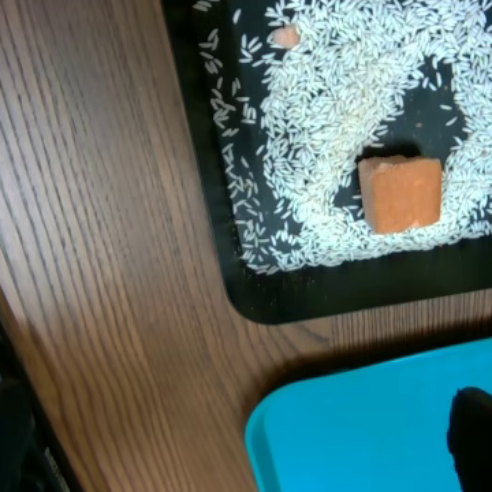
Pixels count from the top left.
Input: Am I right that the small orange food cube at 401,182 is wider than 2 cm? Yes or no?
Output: Yes
